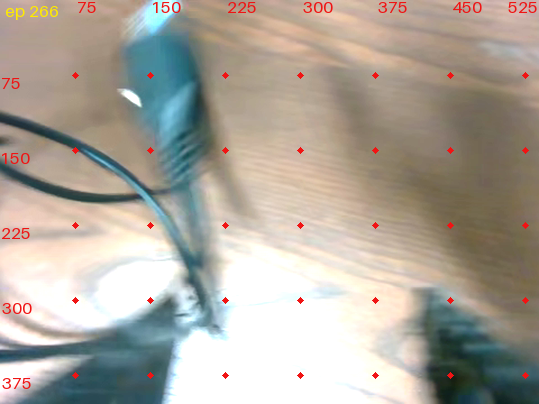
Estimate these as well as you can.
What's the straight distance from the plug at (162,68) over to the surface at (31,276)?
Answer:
They're about 7.9 inches apart.
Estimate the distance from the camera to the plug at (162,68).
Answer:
12.5 inches.
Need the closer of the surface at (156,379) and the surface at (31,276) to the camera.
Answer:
The surface at (156,379), by the look of it.
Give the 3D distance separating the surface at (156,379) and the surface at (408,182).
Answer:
Around 9.6 inches, point to point.
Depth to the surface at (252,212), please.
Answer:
Roughly 11.4 inches from the viewpoint.
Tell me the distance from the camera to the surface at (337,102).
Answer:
About 11.8 inches.
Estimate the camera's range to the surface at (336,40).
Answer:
It's roughly 12.2 inches from the lens.
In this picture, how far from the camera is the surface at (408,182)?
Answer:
I'd estimate 11.1 inches.
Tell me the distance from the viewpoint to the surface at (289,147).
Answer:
I'd estimate 11.7 inches.
